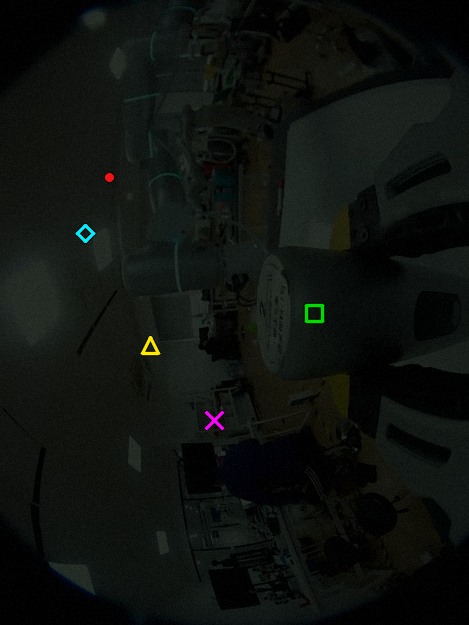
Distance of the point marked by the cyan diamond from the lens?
6.9 feet.

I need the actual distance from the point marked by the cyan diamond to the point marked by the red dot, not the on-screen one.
4.6 feet.

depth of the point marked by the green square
0.2 feet.

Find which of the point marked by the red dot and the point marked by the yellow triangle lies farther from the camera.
The point marked by the yellow triangle.

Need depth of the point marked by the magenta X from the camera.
14.0 feet.

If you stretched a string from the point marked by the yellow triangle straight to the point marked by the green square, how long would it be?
18.5 feet.

